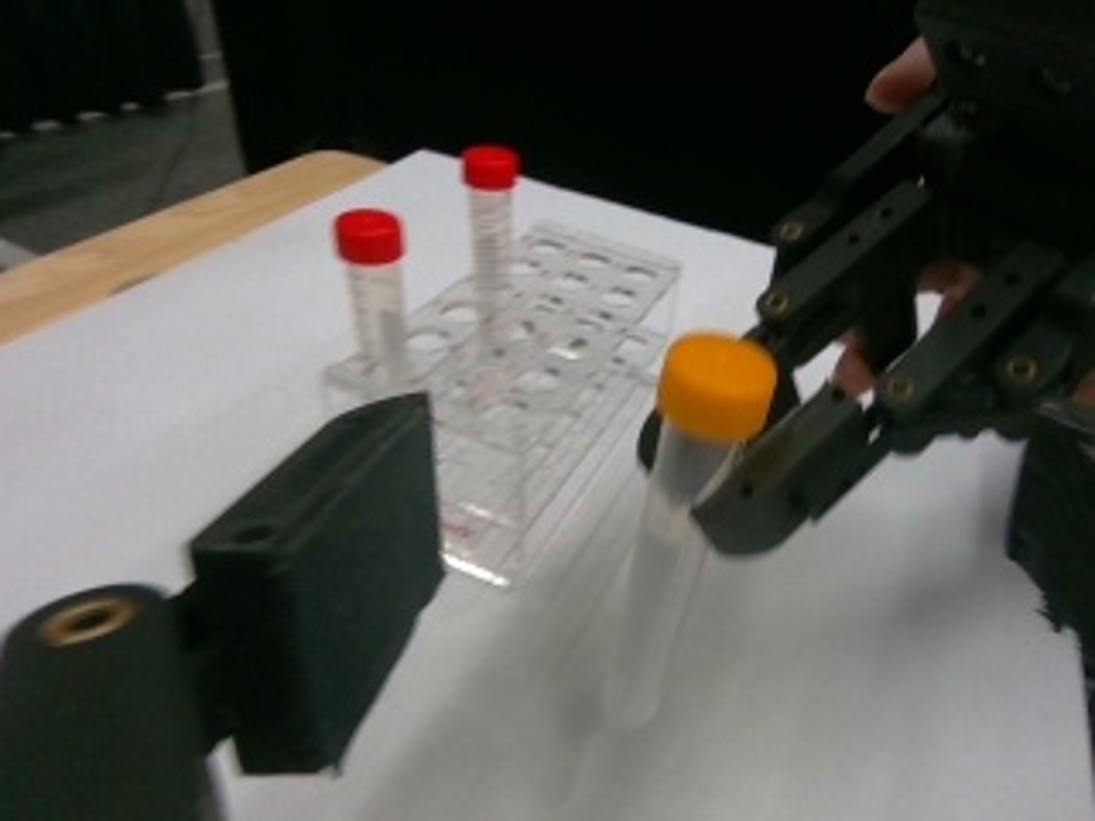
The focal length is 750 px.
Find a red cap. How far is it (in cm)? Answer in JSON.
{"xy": [367, 227], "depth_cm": 23.0}
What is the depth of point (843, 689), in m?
0.269
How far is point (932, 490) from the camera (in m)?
0.362
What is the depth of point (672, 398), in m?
0.134
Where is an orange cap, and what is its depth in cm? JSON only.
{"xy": [720, 371], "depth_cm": 13.4}
